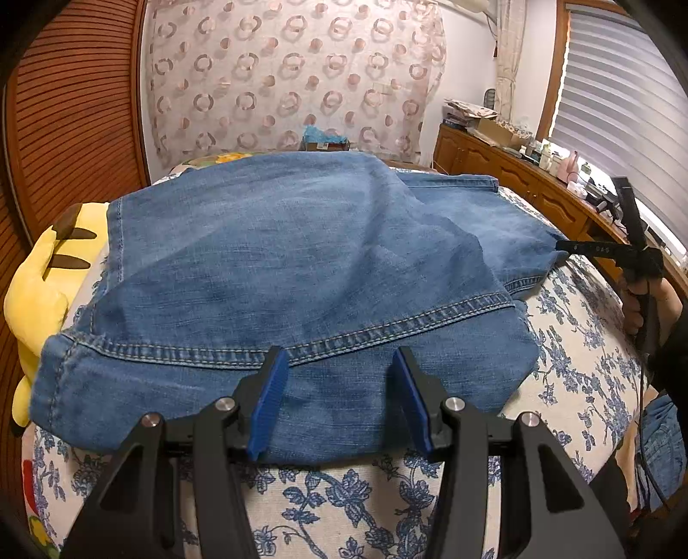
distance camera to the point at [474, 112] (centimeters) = 149.6
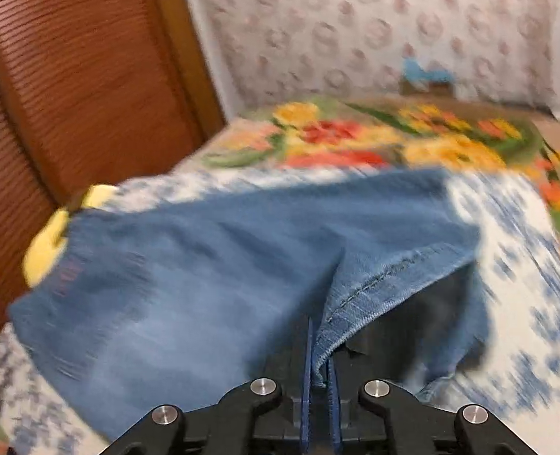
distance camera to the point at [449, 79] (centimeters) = 145.2
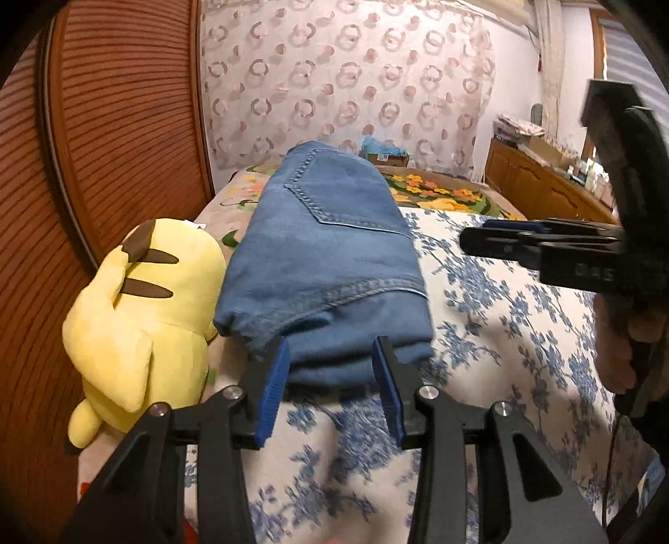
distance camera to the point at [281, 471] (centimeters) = 11.7
